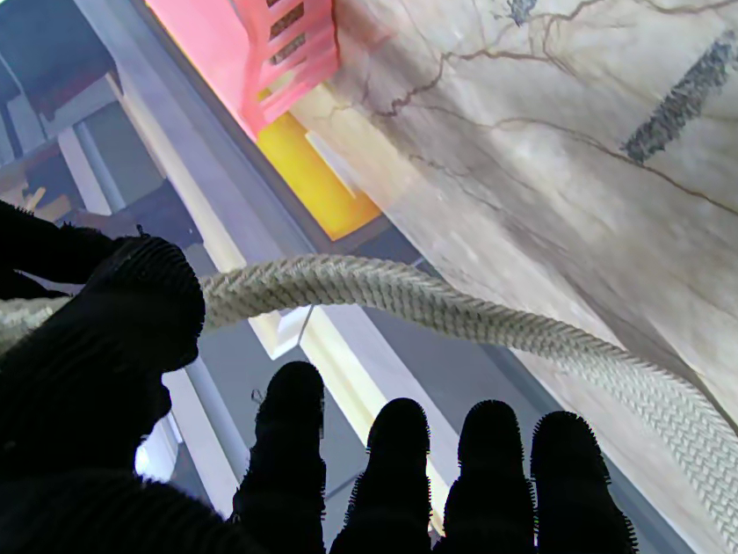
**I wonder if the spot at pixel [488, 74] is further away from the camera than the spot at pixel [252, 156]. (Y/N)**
N

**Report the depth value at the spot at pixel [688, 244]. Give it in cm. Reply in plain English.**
About 15.0cm.

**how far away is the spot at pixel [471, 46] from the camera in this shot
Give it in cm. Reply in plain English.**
Close to 18.5cm.

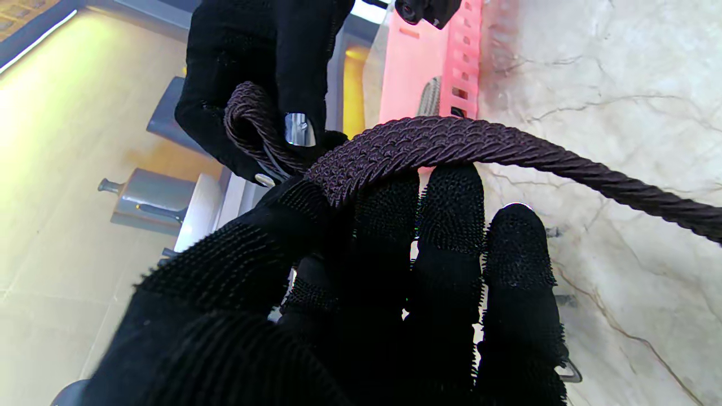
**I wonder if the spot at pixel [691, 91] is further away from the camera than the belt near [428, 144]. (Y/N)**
Y

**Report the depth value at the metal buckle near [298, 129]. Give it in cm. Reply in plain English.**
About 13.2cm.

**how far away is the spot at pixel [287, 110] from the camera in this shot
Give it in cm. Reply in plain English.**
Close to 13.3cm.

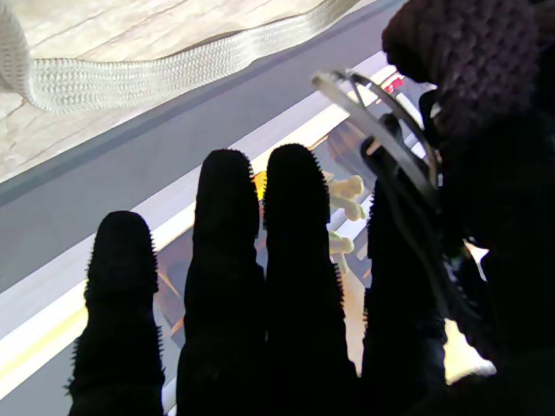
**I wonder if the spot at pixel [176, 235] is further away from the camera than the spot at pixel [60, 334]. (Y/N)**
Y

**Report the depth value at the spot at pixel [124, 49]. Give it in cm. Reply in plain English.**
About 28.5cm.

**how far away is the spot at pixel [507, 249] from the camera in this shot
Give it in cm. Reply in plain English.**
Close to 6.6cm.

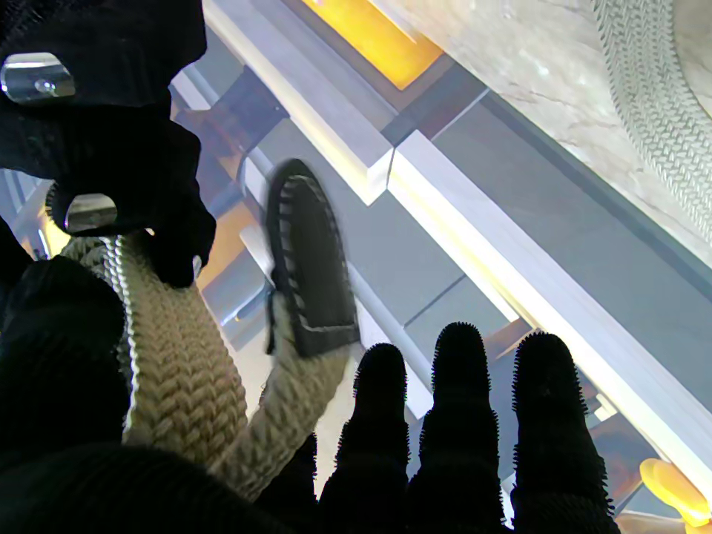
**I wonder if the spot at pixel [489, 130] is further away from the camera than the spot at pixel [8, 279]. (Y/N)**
Y

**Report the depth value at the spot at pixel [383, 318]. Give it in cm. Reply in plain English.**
About 43.5cm.

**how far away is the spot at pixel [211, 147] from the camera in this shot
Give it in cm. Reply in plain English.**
Close to 57.5cm.

